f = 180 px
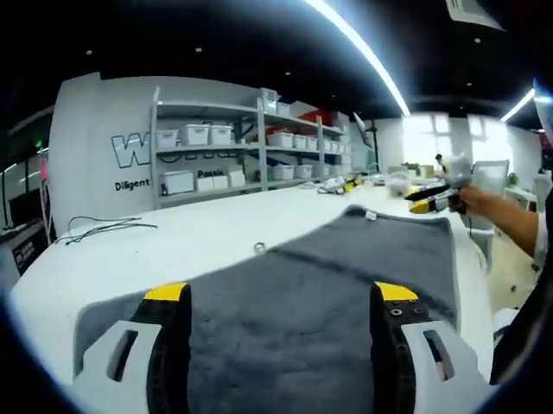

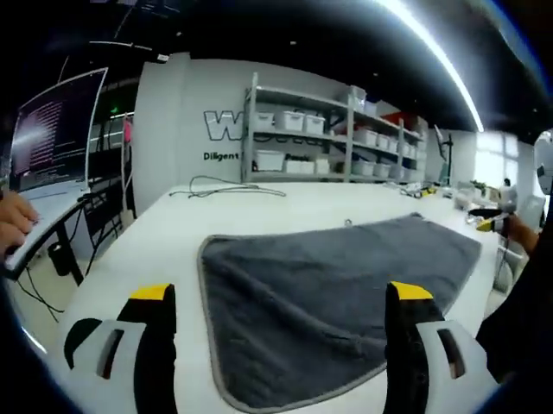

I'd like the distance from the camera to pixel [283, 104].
262.2 cm
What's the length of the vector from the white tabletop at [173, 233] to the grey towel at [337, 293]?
36.9 cm
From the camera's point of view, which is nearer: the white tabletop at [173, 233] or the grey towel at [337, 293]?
the grey towel
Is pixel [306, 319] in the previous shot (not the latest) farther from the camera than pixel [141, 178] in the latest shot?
no
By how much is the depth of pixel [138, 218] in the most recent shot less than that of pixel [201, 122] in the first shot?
198.6 cm
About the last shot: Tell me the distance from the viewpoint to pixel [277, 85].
255.5 cm
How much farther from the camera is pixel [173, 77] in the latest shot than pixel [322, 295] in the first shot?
156.9 cm
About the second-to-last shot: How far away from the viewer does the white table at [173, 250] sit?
35.2 cm
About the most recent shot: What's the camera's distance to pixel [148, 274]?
22.0 cm
